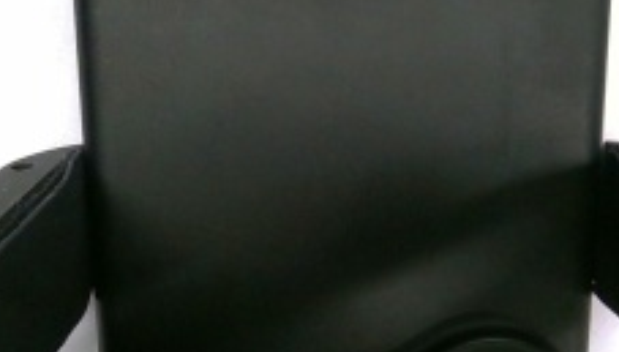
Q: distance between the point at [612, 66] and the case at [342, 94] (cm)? The distance is about 4.8 cm.
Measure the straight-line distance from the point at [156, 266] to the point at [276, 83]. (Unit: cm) roughly 3.1 cm
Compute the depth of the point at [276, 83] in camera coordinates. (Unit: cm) 8.0 cm or so.
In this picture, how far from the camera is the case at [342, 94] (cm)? The camera is 8.1 cm from the case at [342, 94].
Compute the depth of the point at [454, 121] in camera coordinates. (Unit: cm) Maybe 8.2 cm.
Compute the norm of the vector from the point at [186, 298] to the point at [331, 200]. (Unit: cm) Somewhere around 2.5 cm.
